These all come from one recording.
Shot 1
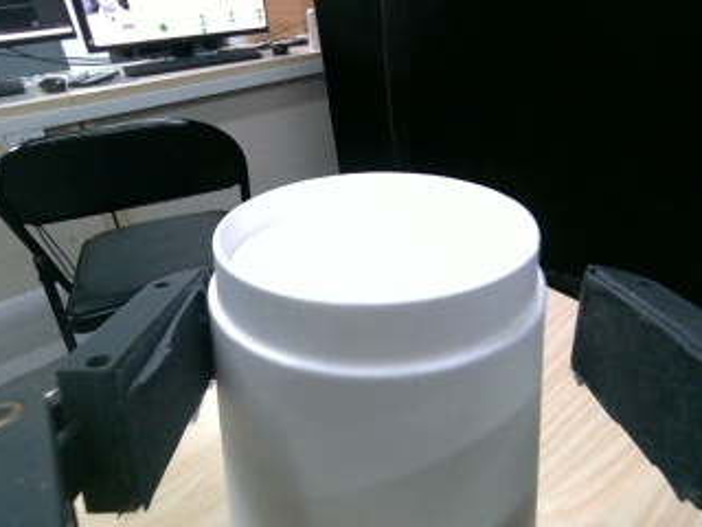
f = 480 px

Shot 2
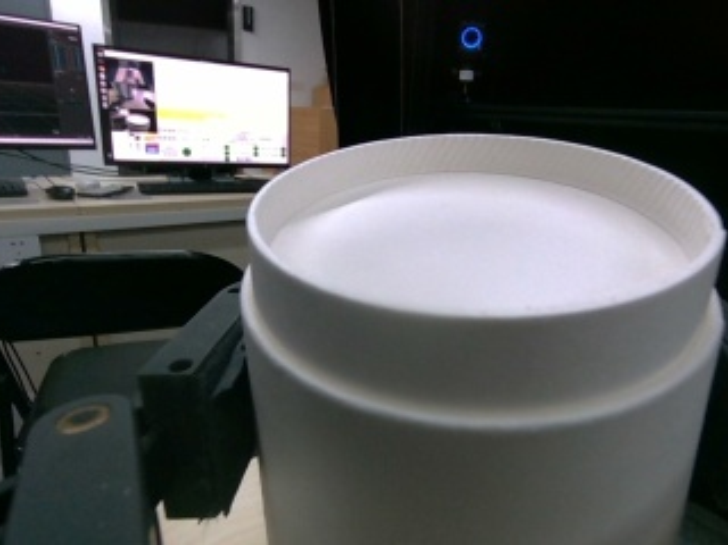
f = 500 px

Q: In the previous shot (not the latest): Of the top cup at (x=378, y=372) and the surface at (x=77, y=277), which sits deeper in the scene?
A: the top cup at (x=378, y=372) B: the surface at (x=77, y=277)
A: B
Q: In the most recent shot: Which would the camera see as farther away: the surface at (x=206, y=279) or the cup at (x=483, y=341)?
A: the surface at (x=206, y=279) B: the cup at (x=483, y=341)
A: A
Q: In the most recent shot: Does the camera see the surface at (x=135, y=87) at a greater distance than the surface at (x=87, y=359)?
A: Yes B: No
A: A
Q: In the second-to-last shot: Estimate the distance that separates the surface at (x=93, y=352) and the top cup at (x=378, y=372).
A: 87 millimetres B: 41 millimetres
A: B
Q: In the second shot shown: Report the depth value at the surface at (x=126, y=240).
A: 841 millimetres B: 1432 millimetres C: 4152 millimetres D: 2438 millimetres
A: B
